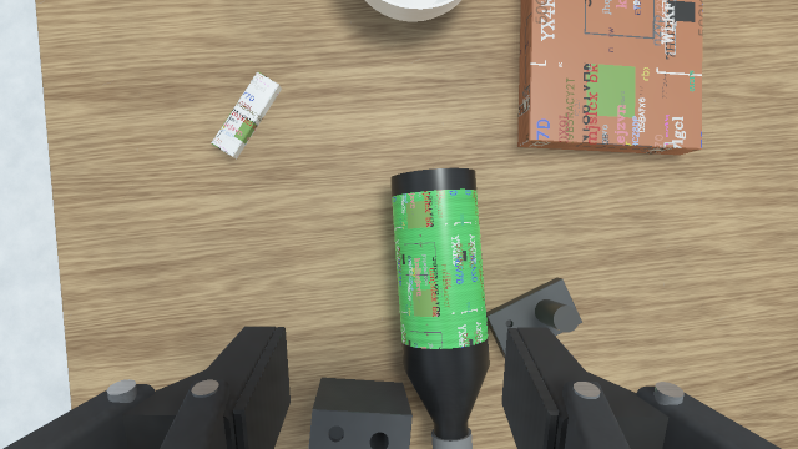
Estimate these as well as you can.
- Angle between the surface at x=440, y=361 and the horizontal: 17 degrees
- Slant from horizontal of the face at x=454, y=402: 25 degrees
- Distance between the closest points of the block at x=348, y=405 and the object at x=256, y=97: 19 centimetres
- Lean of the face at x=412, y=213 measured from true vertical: 49 degrees
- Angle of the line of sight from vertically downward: 5 degrees
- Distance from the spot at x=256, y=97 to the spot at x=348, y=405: 24 centimetres
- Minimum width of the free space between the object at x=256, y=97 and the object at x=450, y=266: 12 centimetres
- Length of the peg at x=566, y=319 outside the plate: 4 centimetres
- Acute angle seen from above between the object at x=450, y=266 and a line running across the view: 86 degrees
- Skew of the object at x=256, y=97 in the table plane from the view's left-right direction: 59 degrees
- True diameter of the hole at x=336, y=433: 1 centimetre
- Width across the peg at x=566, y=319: 2 centimetres
